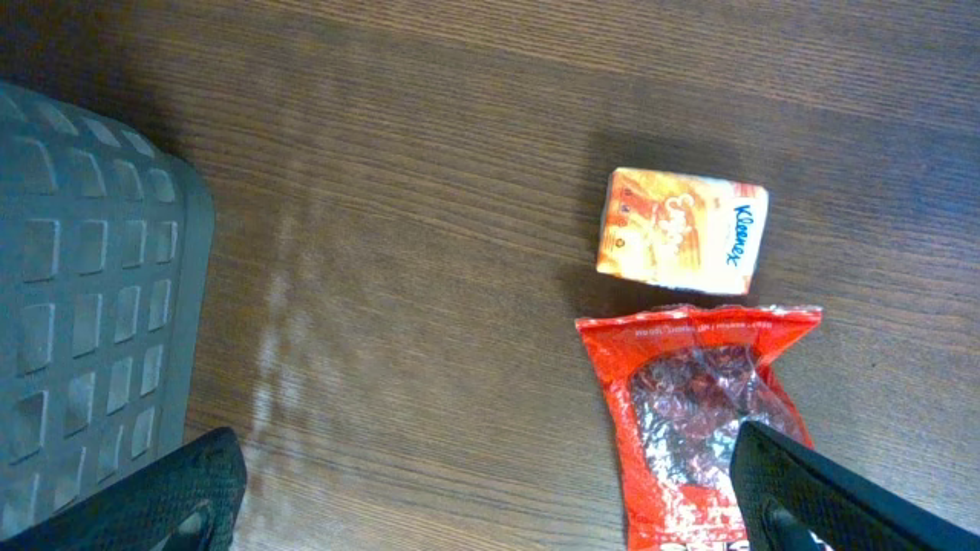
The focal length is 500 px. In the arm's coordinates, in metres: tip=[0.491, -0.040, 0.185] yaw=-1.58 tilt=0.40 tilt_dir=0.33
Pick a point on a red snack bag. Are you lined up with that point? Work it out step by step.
Red snack bag: pixel (682, 358)
Going straight down, the gripper lands at: (535, 311)
Gap right in the picture: about 0.074 m
Gap up in the picture: about -0.016 m
Picture right, in the arm's axes = (cos(yaw), sin(yaw)) = (cos(-1.58), sin(-1.58)) = (-0.009, -1.000)
Picture up, in the arm's axes = (-sin(yaw), cos(yaw)) = (1.000, -0.009)
Move = gap right * picture right + gap up * picture up = 0.074 * (-0.009, -1.000) + (-0.016) * (1.000, -0.009) = (-0.017, -0.074) m
Goal = tip + move = (0.491, -0.040) + (-0.017, -0.074) = (0.474, -0.114) m
Distance to move = sqrt((-0.017)^2 + (-0.074)^2) = 0.076 m
Lined up (within 0.02 m)? 0.076 >= 0.02, so no
